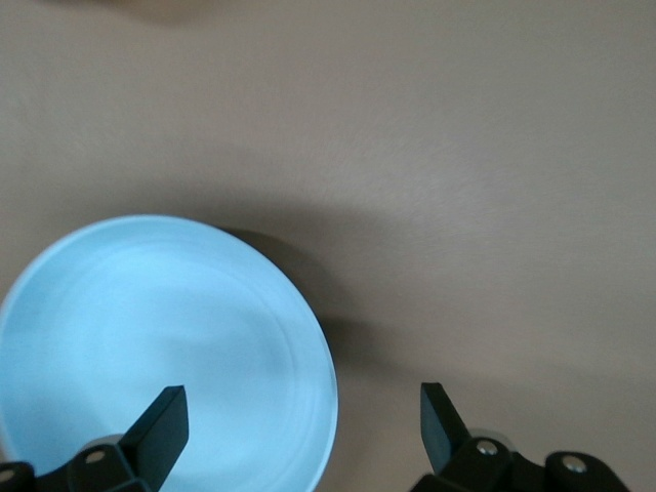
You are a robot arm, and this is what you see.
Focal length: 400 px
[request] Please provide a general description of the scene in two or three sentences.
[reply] A round, light blue dish rests on a plain, greyish-beige surface and casts a soft shadow to its right. Two dark gripper fingers with visible screws extend into view from the bottom edge. The remainder of the surface is largely empty.
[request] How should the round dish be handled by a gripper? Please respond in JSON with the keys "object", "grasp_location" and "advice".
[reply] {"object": "round dish", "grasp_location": "rim", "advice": "Place one finger on each side of the rim, close gently, and keep the dish level while lifting."}
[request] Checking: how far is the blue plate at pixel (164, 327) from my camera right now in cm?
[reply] 24.4 cm
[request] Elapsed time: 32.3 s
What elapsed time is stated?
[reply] The stated elapsed time is 32.3 s.
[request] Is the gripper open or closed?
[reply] The gripper is open.
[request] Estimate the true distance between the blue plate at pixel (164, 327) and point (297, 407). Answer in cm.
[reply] 9.5 cm
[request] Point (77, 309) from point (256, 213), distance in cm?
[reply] 12.1 cm
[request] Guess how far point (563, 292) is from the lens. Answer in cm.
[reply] 23.9 cm
